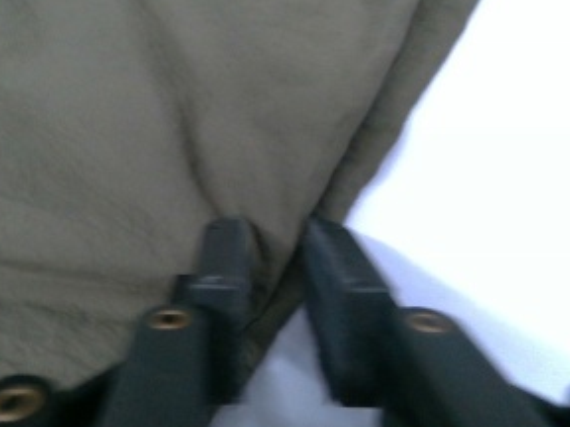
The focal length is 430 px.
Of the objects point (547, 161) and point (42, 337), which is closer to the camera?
point (42, 337)

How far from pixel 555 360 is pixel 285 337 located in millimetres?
69

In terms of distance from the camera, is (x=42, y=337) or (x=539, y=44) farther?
(x=539, y=44)

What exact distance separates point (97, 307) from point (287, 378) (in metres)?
0.049

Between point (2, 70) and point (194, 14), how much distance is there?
6.3 cm

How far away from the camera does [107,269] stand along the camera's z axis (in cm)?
10.1

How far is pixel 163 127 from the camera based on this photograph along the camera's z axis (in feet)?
0.377

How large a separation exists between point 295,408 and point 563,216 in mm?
88

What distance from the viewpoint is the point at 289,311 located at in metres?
0.097

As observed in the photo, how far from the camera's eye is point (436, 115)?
11.9 cm

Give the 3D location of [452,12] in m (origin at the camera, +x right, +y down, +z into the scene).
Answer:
(0.048, -0.059, 0.133)

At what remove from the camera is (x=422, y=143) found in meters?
0.115

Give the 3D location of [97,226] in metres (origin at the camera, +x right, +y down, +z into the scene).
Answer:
(-0.048, 0.003, 0.106)

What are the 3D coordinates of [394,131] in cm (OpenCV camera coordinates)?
(2.6, -2.0, 10.9)

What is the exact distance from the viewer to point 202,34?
125 millimetres

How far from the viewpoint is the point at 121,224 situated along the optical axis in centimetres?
10.6

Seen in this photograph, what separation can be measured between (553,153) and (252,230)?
9.1 cm

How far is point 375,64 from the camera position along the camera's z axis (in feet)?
0.383

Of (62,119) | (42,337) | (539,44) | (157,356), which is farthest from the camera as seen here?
(539,44)

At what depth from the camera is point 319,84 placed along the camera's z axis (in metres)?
0.116

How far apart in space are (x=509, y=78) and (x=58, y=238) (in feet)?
0.458

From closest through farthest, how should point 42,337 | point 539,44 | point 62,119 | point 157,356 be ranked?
1. point 157,356
2. point 42,337
3. point 62,119
4. point 539,44

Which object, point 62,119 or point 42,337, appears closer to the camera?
point 42,337
